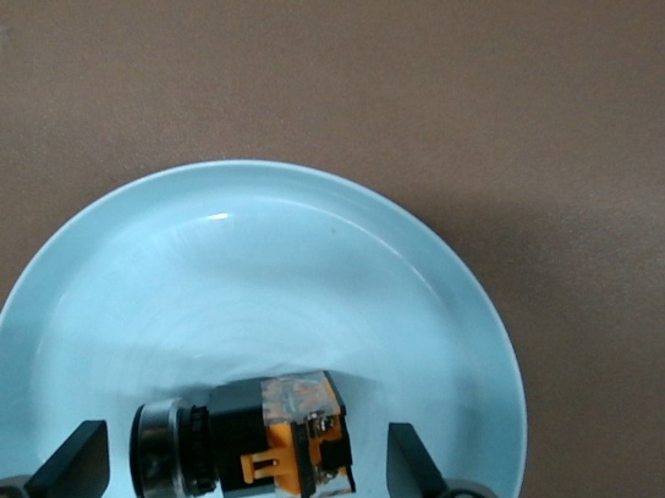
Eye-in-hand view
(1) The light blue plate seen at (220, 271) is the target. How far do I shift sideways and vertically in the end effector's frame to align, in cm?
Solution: left by 1.0 centimetres and up by 6.1 centimetres
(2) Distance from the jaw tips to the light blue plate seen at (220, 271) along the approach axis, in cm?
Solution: 0.6 centimetres
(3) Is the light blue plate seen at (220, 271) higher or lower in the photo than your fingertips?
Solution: higher
